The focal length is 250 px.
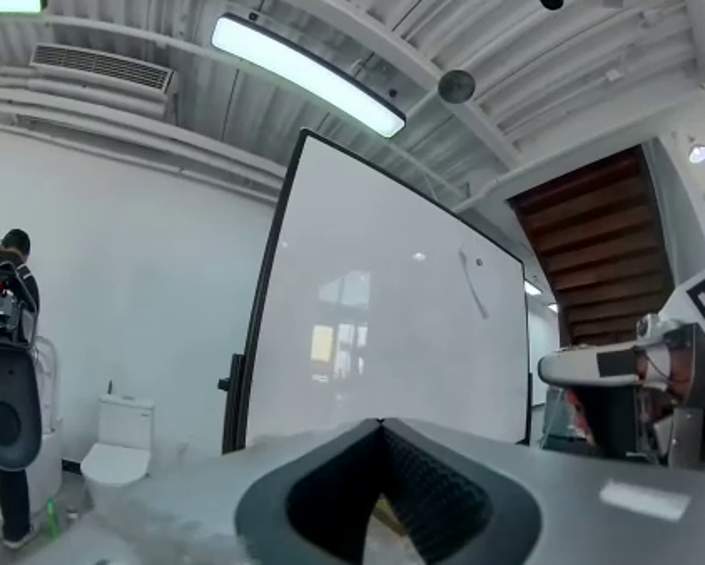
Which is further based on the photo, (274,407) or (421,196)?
(421,196)

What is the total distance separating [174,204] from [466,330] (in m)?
2.21

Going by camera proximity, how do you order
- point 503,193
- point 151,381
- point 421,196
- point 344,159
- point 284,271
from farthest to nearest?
point 503,193, point 151,381, point 421,196, point 344,159, point 284,271

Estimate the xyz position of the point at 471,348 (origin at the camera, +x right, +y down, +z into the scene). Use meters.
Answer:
(0.402, 0.223, 0.781)

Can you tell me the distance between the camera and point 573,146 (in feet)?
3.90

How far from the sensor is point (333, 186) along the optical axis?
2.000 feet

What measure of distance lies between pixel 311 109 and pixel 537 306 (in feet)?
12.74

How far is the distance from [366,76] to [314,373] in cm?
171.8

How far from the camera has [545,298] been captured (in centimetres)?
319.1

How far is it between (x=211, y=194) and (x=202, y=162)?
0.28 meters

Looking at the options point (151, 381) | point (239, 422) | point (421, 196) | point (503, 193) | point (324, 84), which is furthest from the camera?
point (503, 193)

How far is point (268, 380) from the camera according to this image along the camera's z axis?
0.45m

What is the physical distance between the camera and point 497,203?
190.6 centimetres

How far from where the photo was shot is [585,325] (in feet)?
7.42

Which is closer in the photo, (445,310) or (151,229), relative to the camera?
(445,310)

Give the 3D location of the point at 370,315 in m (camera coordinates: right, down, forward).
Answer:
(0.042, 0.078, 0.596)

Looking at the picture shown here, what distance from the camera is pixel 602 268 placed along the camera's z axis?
68.86 inches

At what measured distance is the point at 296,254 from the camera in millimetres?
525

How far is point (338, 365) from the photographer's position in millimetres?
528

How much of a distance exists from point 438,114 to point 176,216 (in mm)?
2098

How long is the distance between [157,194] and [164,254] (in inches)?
20.19

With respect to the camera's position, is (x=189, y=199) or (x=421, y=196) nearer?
(x=421, y=196)

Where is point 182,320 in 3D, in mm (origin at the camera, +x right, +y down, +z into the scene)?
(-1259, 270, 1684)
